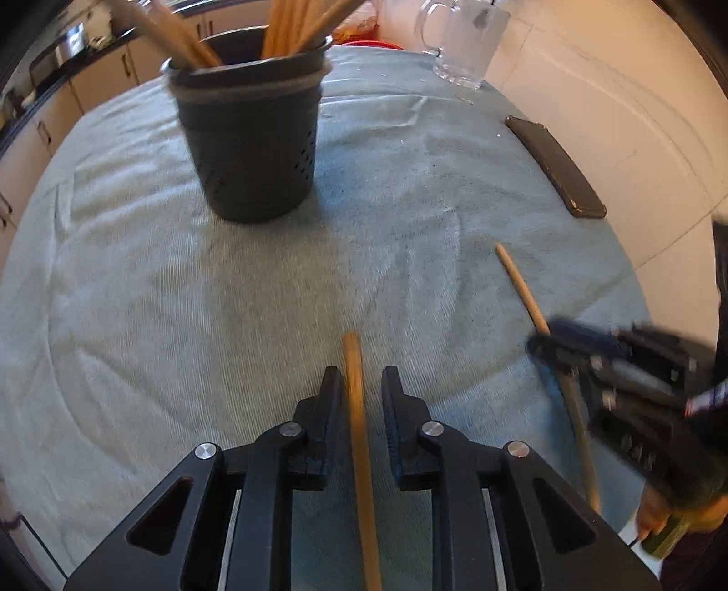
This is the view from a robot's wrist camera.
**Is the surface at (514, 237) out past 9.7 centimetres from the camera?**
yes

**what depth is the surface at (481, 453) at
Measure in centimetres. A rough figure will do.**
7 centimetres

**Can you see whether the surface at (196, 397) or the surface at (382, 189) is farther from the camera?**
the surface at (382, 189)

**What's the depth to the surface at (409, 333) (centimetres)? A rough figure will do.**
14 centimetres

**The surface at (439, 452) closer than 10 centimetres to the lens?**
yes

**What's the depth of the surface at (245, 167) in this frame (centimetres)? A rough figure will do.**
12 centimetres

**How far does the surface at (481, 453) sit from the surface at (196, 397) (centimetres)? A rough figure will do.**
13 centimetres

